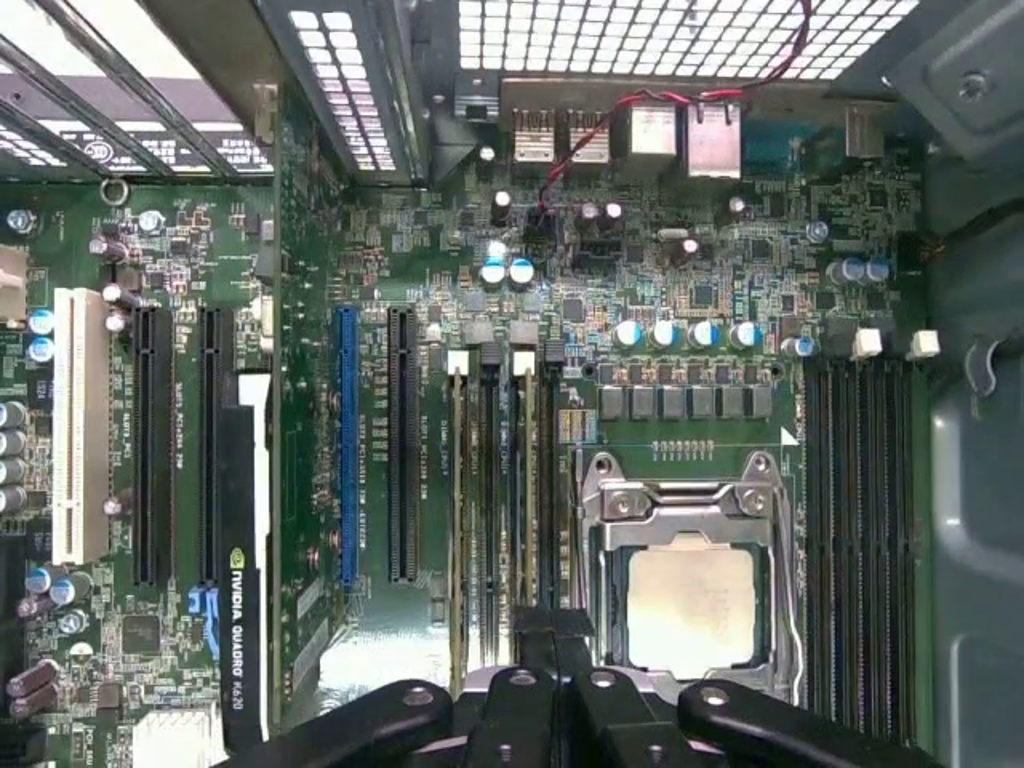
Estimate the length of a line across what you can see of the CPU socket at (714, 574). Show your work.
True size ≈ 7.1 cm
Edge pixels: (588, 580), (792, 571)
Apparent size = √((792 - 588)² + (580 - 571)²) = 204 px
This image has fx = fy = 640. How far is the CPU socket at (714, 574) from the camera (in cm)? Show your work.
Depth = focal length · true size / apparent size = 640 · 7.1 / 204 = 22.3 cm
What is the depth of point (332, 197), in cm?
19.0
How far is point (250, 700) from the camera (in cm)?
14.2
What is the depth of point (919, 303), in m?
0.226
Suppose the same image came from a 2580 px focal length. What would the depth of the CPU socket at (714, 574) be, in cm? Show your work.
Depth = focal length · true size / apparent size = 2580 · 7.1 / 204 = 89.8 cm
